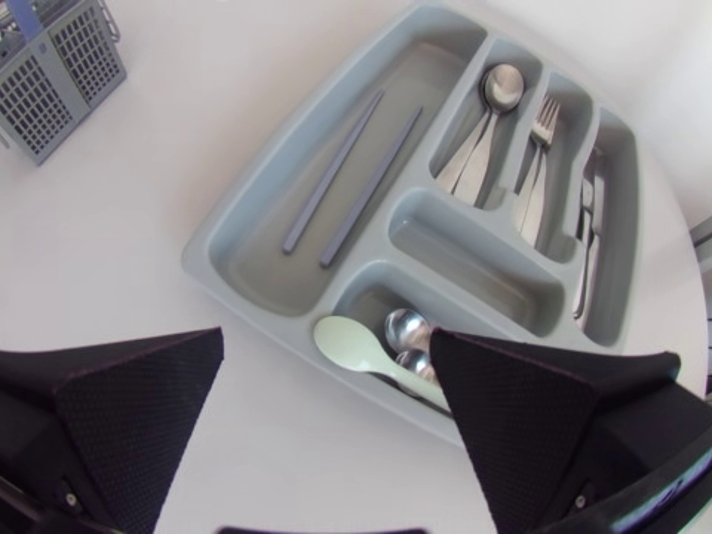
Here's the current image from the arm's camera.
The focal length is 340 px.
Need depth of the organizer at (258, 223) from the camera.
22.0 cm
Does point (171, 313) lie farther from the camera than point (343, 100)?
nope
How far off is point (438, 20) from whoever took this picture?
28.1 cm
